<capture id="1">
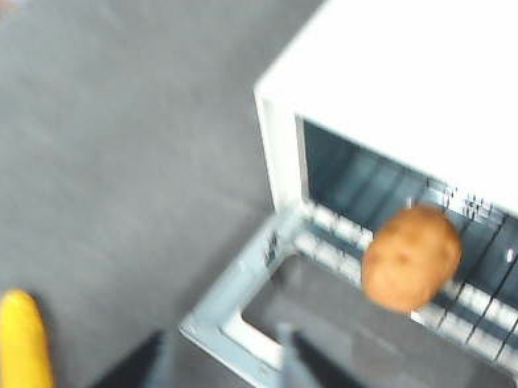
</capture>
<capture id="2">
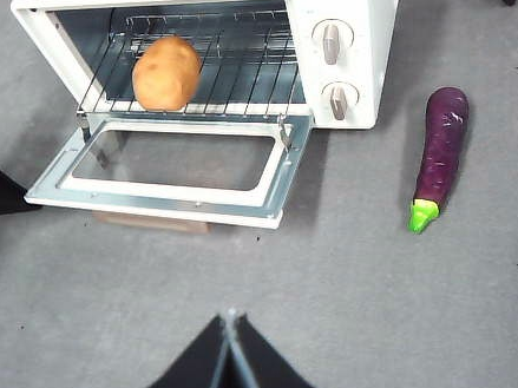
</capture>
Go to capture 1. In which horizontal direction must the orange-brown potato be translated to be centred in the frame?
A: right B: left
B
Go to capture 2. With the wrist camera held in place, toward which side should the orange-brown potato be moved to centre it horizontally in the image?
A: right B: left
A
